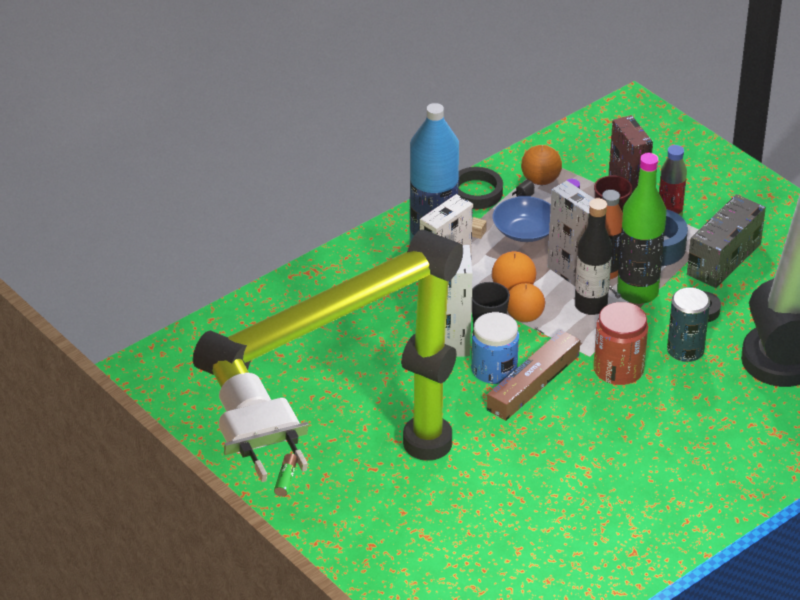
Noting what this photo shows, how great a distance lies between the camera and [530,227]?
453.0 centimetres

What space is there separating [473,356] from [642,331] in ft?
0.966

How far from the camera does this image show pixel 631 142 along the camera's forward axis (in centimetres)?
444.2

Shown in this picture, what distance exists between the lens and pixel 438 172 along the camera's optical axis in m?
4.335

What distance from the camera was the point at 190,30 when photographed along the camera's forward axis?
6592 mm

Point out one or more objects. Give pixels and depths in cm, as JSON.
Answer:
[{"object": "box", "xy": [533, 375], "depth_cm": 417.4}, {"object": "bowl", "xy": [523, 218], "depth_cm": 455.0}]

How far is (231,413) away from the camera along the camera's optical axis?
3664 mm

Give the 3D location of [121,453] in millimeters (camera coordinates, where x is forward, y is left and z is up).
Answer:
(3577, 410, -226)

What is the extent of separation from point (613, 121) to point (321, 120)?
6.228 feet

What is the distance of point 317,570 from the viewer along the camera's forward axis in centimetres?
325.8

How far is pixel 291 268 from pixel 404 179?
1689 millimetres

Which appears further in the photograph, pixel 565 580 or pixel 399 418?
pixel 399 418

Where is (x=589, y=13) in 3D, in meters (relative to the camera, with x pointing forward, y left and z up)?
(6.657, -0.519, 0.784)

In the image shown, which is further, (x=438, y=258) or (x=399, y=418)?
(x=399, y=418)

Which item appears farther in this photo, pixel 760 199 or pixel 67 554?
pixel 760 199

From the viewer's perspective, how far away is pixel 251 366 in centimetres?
424.8

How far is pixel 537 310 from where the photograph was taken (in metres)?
4.301

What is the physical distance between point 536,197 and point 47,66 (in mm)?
2253
